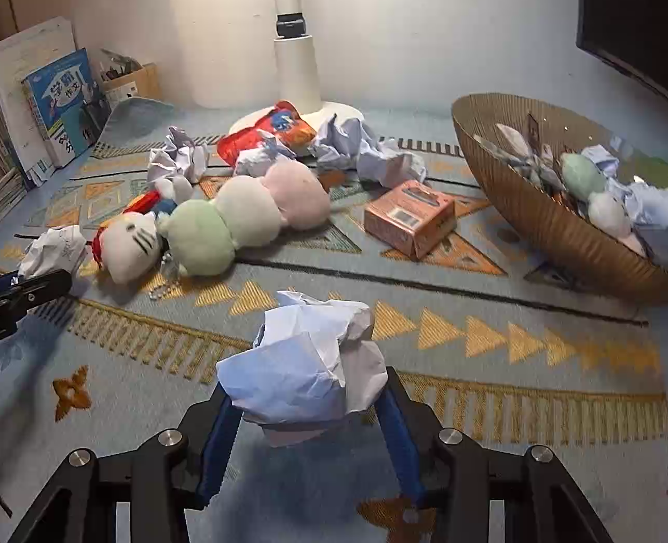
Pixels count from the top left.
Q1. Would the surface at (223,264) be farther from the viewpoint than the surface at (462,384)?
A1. yes

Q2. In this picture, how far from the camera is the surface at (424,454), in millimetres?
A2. 69 mm

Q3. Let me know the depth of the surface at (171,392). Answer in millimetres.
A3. 144 mm

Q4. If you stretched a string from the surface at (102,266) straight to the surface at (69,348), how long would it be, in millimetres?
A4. 76 mm

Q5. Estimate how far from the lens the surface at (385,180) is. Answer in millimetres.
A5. 241 mm

